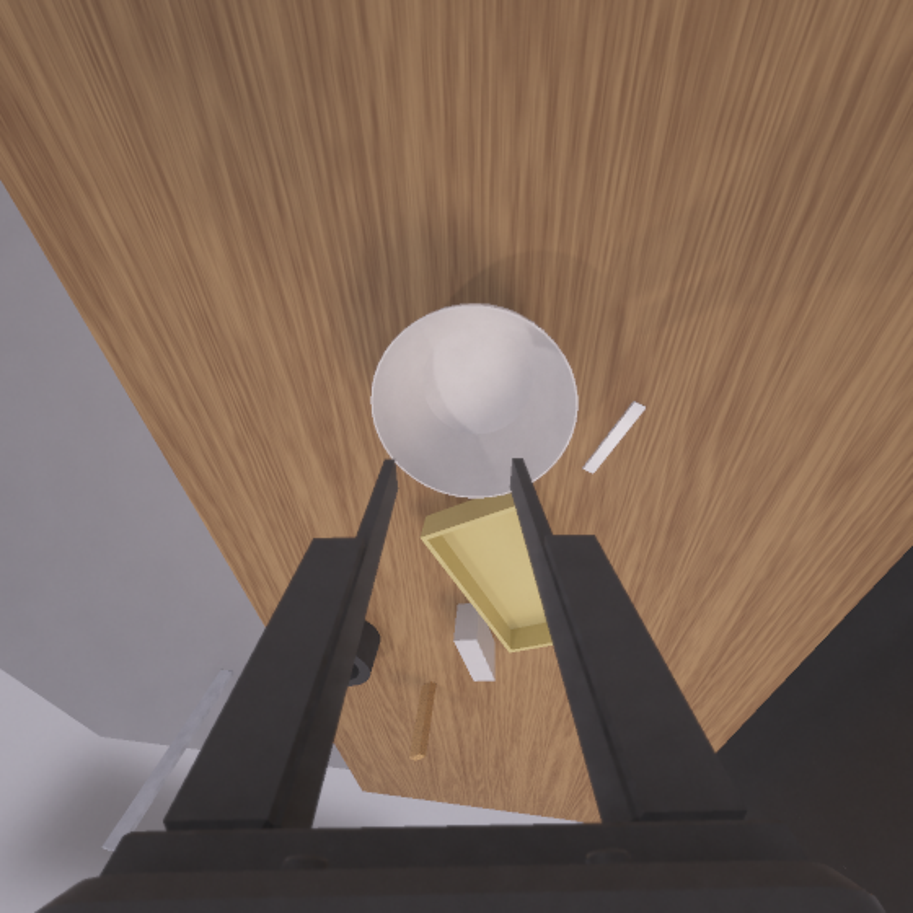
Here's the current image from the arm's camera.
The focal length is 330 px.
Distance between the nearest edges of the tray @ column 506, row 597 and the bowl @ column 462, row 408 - 1.8in
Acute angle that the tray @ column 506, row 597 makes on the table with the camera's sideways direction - 61 deg
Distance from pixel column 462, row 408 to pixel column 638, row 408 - 5.6in
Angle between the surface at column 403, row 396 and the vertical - 26 deg
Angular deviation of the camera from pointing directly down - 32 deg
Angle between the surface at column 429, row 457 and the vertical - 15 deg
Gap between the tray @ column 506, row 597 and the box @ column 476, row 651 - 0.5in
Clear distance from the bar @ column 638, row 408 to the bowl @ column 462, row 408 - 2.7in
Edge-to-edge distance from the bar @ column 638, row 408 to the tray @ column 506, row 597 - 2.4in
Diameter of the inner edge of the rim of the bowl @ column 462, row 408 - 5.1in
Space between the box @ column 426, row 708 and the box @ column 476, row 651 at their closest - 5.6in
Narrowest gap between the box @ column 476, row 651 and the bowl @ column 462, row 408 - 8.9in
